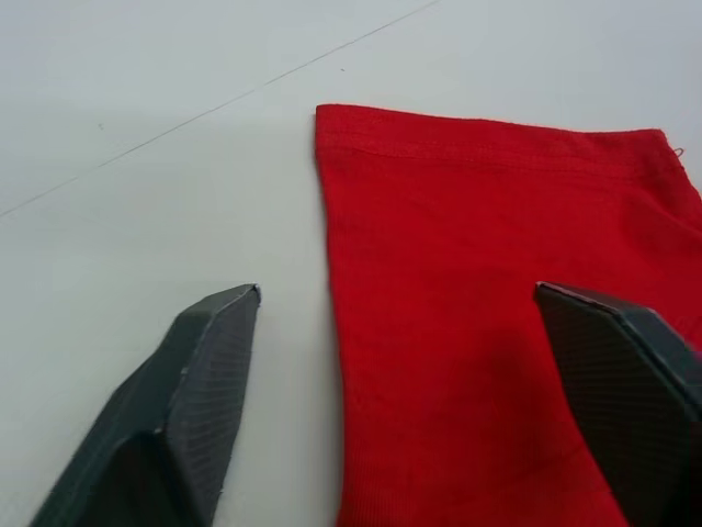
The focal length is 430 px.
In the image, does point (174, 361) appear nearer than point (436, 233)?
Yes

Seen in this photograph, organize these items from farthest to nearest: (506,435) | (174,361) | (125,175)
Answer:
(125,175) > (506,435) > (174,361)

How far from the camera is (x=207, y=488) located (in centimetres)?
6.6

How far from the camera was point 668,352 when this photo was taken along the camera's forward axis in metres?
0.061

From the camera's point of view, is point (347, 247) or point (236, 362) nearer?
point (236, 362)

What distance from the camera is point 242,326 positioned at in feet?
0.268

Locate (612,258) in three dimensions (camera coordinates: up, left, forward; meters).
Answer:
(0.001, -0.075, 0.123)

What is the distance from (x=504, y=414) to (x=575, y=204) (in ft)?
0.245

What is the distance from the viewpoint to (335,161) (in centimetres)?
12.7

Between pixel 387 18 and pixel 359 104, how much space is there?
48 millimetres

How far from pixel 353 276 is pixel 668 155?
0.115 meters

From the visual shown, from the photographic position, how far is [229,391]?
76 millimetres

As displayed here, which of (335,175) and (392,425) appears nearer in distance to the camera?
(392,425)

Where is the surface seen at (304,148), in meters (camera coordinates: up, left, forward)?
(0.034, 0.014, 0.130)

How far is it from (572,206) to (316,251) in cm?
8.0

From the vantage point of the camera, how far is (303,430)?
93 millimetres

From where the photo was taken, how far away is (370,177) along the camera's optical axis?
126 mm

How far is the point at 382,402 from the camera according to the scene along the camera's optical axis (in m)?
0.086

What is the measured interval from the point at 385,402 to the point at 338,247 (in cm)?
4.3

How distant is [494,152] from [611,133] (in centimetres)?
4.5

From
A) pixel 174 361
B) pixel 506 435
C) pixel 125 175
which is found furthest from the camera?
pixel 125 175

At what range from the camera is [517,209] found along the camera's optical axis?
0.128 meters

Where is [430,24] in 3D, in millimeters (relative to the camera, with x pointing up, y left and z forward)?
(89, -30, 160)
